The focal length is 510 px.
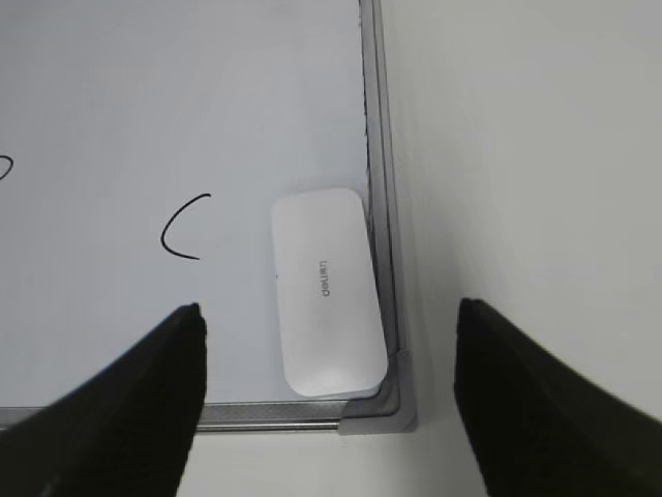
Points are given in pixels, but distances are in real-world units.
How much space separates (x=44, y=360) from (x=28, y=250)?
3.39 inches

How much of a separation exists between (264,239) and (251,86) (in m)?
0.139

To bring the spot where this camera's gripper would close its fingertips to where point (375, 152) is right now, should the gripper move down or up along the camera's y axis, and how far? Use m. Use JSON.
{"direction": "up", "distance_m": 0.083}

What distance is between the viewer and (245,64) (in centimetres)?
43.0

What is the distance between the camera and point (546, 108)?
0.392m

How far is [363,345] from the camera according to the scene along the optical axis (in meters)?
0.300

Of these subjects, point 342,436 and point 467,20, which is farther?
point 467,20

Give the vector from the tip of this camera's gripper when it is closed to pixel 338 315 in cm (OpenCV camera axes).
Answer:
(0.4, 2.7, 18.8)

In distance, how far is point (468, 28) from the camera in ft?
1.412

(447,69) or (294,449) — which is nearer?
(294,449)

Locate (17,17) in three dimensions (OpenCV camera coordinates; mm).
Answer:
(-295, -198, 476)

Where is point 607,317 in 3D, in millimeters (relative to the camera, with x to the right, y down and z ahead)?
(174, 55, 324)

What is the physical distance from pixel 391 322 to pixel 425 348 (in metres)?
0.027

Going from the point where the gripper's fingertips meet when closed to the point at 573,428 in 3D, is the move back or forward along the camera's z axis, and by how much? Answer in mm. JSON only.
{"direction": "back", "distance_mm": 51}

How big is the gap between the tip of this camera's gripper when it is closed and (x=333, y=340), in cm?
18.7

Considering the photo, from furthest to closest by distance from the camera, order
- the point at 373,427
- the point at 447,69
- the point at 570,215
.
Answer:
the point at 447,69, the point at 570,215, the point at 373,427

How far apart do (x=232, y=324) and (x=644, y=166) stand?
0.310m

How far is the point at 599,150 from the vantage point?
0.373 metres

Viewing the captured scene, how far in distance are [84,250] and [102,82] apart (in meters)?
0.155

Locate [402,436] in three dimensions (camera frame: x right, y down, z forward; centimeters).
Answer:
(4.2, 12.4, 30.7)

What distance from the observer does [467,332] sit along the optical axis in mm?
107

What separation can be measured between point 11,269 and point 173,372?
0.340 metres

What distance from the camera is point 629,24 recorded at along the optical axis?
1.371 ft

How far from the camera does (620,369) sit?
0.311 m

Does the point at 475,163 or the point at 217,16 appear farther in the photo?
the point at 217,16

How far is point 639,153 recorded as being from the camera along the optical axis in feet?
1.209

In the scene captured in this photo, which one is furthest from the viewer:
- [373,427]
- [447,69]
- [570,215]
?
[447,69]
